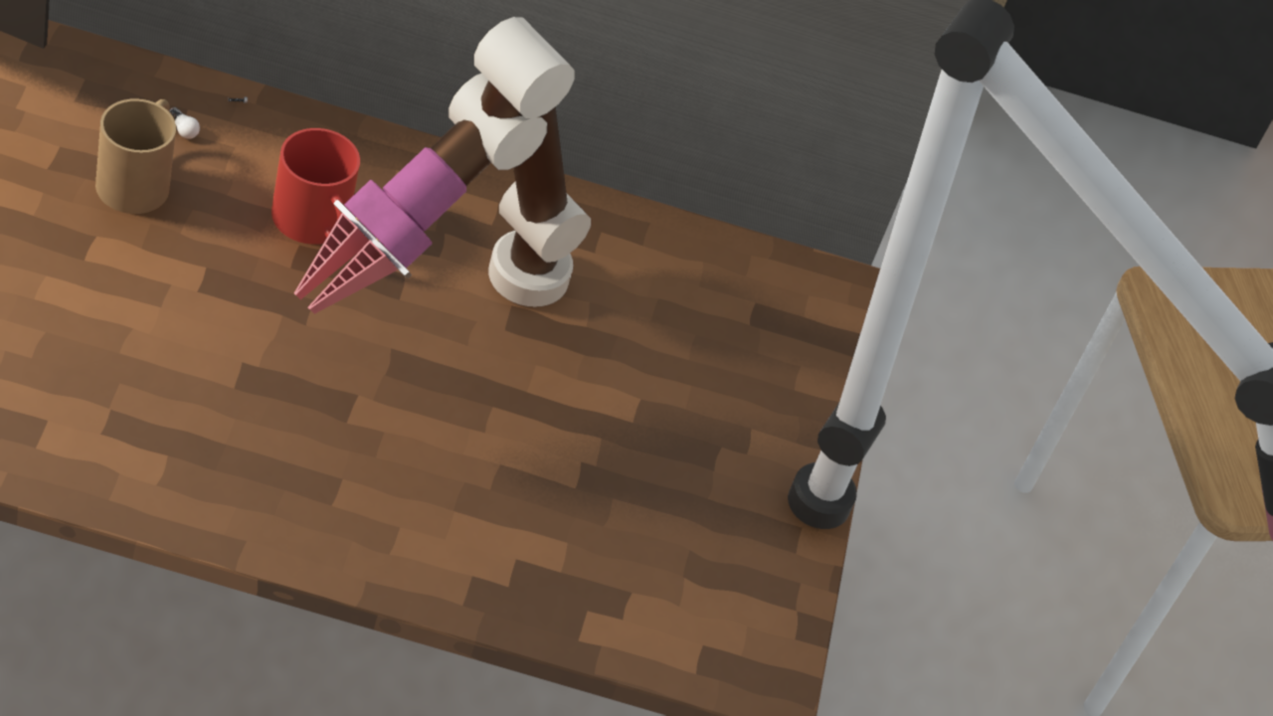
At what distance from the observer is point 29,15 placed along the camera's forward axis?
2.77 meters

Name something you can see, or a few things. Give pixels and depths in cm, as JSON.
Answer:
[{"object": "mug", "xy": [313, 183], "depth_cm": 276.5}]

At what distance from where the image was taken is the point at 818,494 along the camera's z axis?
2.71 metres

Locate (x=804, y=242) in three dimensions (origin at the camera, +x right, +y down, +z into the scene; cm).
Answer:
(22.0, -15.2, 337.8)

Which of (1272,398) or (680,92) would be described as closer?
(1272,398)

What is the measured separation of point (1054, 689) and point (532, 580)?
1.18 m

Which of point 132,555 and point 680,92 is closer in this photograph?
point 132,555

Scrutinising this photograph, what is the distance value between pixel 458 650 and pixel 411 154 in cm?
66.3

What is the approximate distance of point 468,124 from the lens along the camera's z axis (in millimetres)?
2583

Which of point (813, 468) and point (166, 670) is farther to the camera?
point (166, 670)

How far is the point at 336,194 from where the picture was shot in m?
2.78

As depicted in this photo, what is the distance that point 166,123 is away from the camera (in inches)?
109.92

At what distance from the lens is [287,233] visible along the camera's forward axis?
2.83 metres

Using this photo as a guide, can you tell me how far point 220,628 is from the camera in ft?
10.88

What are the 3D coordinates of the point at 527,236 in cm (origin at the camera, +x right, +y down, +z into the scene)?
(-11.8, -13.1, 277.4)

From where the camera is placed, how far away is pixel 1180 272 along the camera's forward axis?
2.30 m

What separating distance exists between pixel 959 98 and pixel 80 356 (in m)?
0.97

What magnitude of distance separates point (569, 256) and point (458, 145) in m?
0.32
